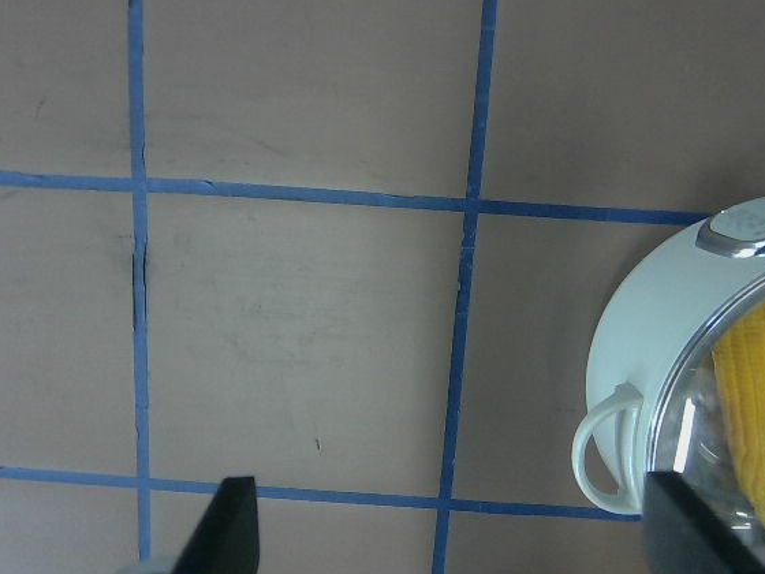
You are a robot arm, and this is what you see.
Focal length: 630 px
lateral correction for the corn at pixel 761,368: right
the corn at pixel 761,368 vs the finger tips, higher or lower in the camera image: higher
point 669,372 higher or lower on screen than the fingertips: higher
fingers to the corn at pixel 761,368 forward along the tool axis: 8 inches
